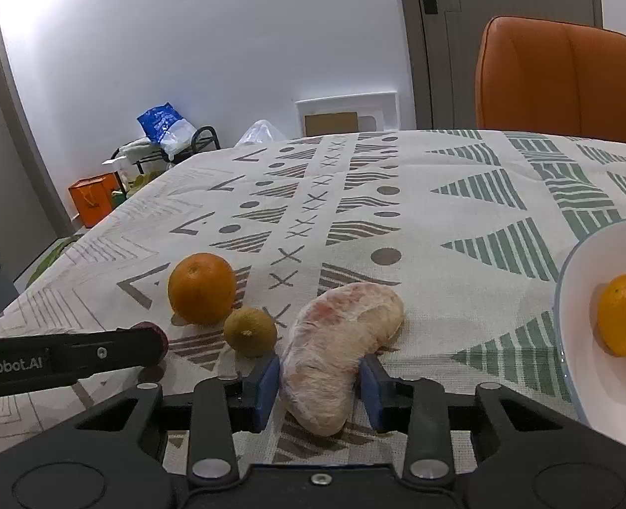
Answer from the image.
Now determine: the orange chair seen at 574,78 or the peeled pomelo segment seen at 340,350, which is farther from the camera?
The orange chair
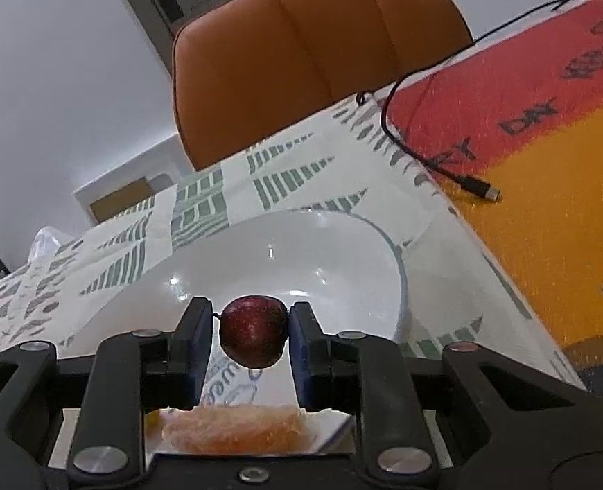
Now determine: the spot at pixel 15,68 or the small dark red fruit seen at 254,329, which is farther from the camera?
The spot at pixel 15,68
